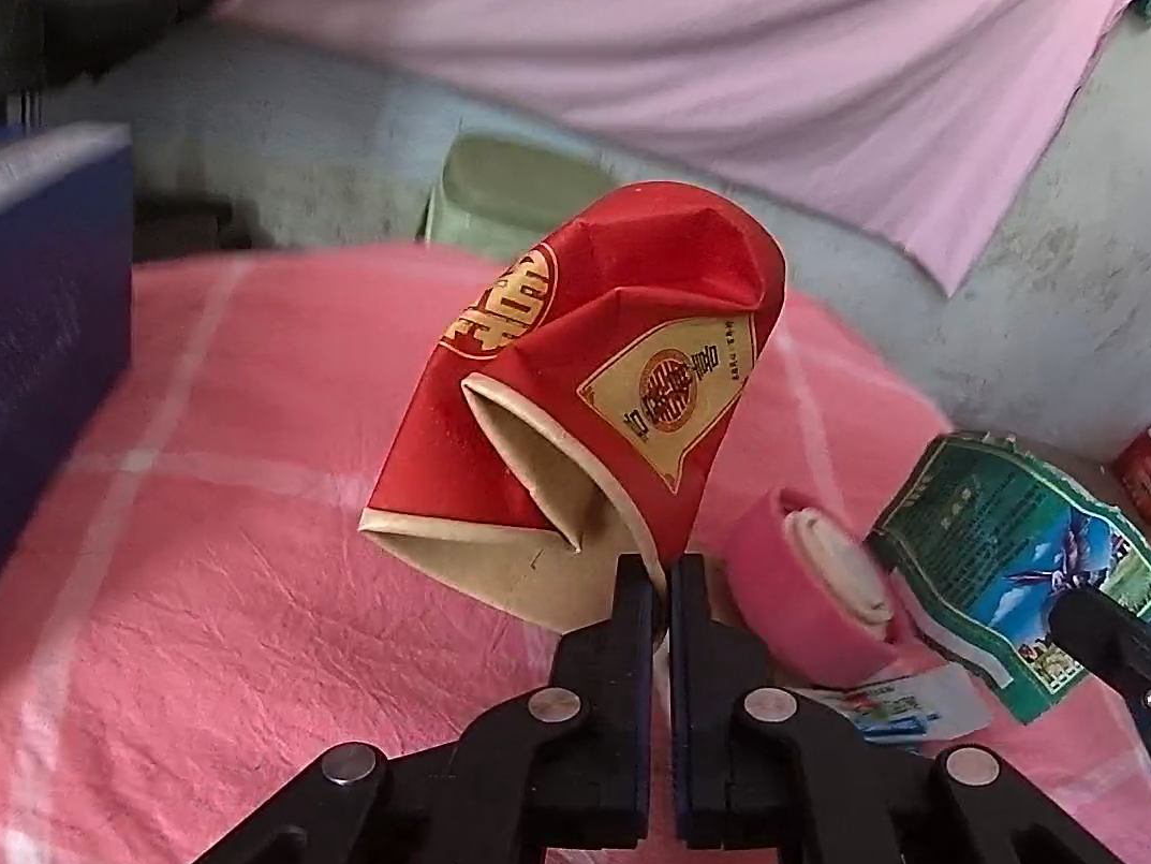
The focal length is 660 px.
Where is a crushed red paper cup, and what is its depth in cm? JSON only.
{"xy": [584, 390], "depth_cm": 11.2}
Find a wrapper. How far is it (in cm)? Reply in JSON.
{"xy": [1022, 553], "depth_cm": 15.6}
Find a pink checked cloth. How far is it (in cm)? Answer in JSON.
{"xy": [165, 648], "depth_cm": 9.5}
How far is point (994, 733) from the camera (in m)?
0.160
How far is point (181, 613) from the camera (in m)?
0.102
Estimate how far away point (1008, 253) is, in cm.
118.9
